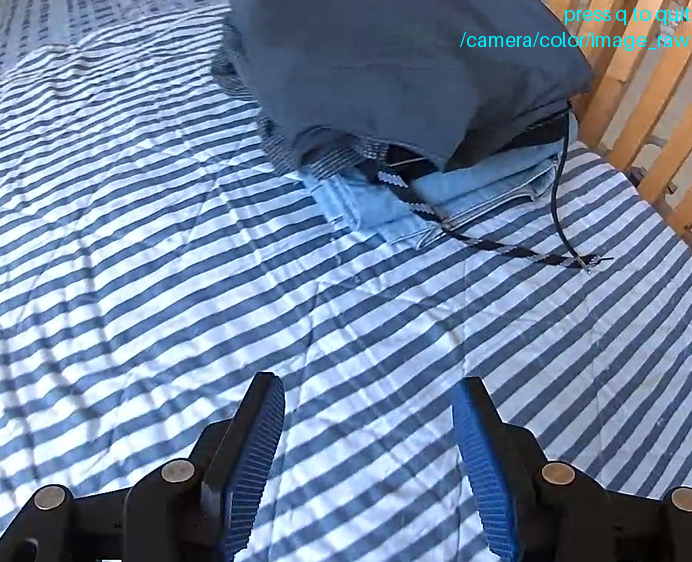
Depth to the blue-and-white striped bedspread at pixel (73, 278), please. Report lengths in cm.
24.3

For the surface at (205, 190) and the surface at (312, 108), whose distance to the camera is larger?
surface at (205, 190)

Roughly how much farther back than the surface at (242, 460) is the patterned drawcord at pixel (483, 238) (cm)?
22.2

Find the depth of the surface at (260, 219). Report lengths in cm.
28.4

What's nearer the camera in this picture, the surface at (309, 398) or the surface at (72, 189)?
surface at (309, 398)

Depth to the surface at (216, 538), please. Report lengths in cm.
6.0

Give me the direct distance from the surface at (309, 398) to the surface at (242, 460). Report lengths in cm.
14.8

